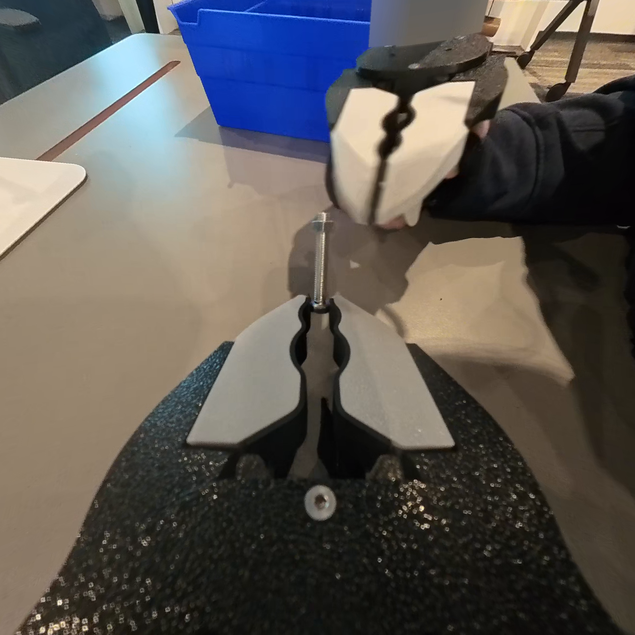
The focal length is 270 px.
measured depth of the spot at column 354, row 440 (cm): 7.1
measured distance the spot at column 70, row 340 to the spot at column 271, row 48 (cm): 30.9
range to the spot at column 271, row 48 (cm): 25.5
the spot at column 121, row 69 depth (from camera) (cm): 45.9
